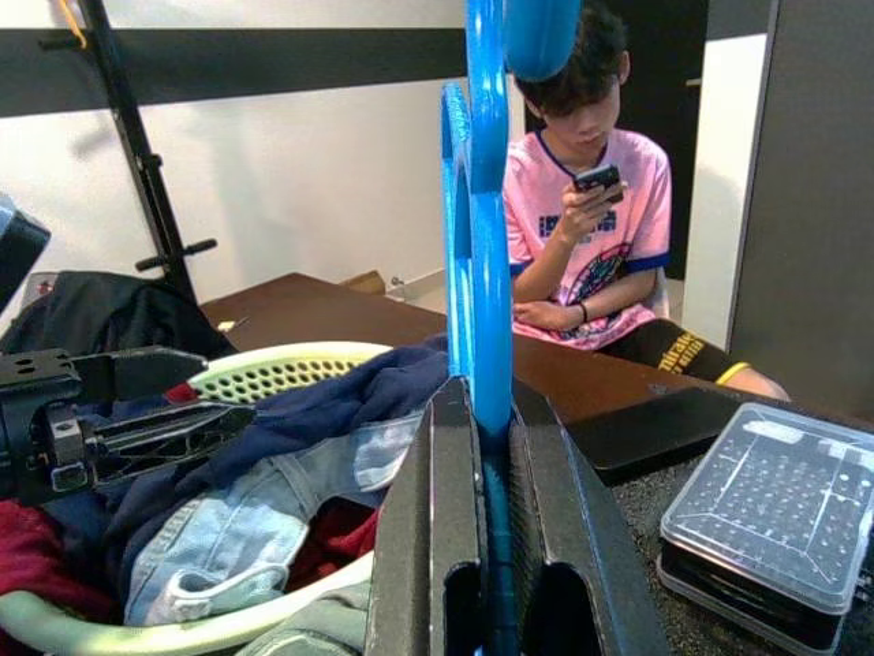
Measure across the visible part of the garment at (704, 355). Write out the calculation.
Real size ≈ 22.5 cm
Endpoints: (627, 335), (746, 367)
Size in the image = √((746 − 627)² + (367 − 335)²) = 123 px
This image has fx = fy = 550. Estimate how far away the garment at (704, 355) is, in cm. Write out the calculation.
Distance from the camera = focal length × real size / size in the image = 550 × 22.5 / 123 = 100.6 cm
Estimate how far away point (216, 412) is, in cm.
28.9
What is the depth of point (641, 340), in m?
1.121
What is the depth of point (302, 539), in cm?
29.8
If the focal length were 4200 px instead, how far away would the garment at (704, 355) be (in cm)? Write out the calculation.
Distance from the camera = focal length × real size / size in the image = 4200 × 22.5 / 123 = 768.3 cm
